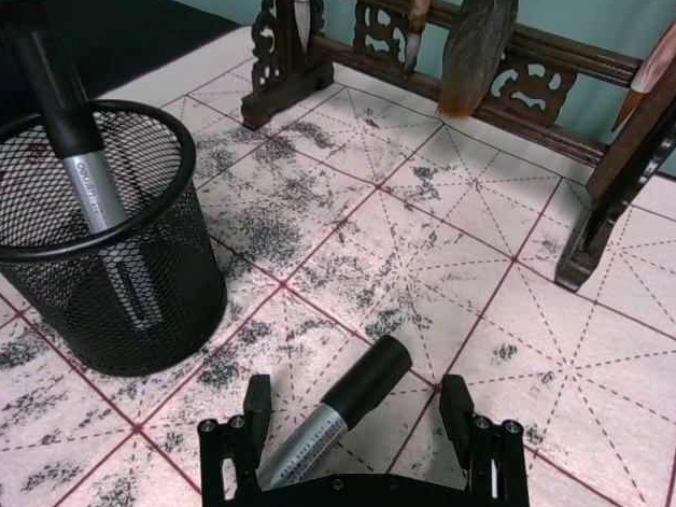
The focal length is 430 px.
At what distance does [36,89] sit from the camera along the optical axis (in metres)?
0.154

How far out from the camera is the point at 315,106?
0.352 meters

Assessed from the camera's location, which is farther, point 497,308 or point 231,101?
point 231,101

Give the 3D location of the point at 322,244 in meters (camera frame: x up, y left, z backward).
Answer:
(0.005, 0.009, -0.255)

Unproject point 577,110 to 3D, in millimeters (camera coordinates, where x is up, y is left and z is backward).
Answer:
(109, -182, -320)

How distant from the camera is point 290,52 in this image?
1.036 feet

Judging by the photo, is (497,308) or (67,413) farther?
(497,308)

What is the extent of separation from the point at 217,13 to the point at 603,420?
19.92 inches

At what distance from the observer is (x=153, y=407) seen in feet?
0.624

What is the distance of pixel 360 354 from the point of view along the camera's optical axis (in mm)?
210

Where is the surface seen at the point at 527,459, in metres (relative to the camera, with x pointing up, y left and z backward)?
(-0.089, -0.082, -0.181)

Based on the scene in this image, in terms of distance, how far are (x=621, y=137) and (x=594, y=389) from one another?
0.127m

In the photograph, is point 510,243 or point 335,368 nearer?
point 335,368

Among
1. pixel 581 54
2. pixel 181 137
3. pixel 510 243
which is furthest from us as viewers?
pixel 510 243

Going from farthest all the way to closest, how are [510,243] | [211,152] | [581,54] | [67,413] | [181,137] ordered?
[211,152] > [510,243] > [581,54] > [67,413] > [181,137]

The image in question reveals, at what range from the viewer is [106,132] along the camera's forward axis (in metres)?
0.188

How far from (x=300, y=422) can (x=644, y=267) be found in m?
0.218

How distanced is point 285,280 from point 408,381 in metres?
0.086

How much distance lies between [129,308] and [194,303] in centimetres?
3.1

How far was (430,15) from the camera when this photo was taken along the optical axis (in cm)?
23.5

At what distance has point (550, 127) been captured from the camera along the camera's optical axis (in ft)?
0.786

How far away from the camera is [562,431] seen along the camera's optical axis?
0.188 metres

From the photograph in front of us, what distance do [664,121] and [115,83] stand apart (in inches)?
15.68
